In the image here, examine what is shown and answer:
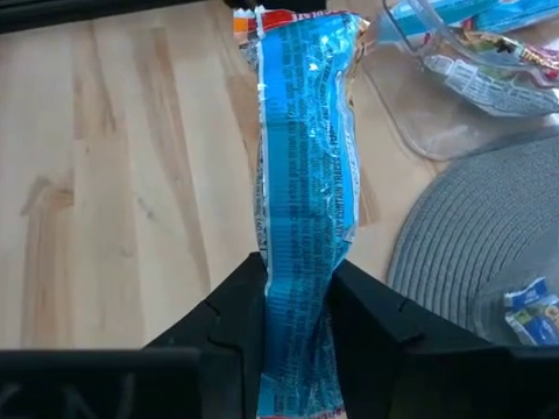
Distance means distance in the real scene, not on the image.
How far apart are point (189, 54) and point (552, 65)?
0.31 meters

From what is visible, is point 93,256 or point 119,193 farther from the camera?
point 119,193

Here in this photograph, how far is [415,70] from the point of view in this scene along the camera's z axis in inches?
13.67

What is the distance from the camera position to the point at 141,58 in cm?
35.0

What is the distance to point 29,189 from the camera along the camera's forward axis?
282 mm

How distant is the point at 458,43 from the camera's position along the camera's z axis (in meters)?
0.32

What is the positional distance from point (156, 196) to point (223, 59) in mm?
151

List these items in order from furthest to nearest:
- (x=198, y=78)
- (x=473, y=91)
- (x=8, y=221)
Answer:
(x=198, y=78)
(x=473, y=91)
(x=8, y=221)

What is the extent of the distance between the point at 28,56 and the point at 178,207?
0.23m

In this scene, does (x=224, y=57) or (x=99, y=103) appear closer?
(x=99, y=103)

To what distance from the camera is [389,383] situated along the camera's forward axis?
6.2 centimetres

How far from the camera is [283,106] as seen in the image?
88 mm

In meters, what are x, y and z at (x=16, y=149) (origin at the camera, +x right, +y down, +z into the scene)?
(-0.214, -0.049, 0.299)

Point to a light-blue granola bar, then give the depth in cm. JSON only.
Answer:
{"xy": [302, 175], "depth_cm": 8.7}

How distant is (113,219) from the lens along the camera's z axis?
0.896 feet

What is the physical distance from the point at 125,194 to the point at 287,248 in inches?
9.00

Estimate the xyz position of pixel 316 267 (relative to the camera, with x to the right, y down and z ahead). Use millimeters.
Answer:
(8, 13, 88)

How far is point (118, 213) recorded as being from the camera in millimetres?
275
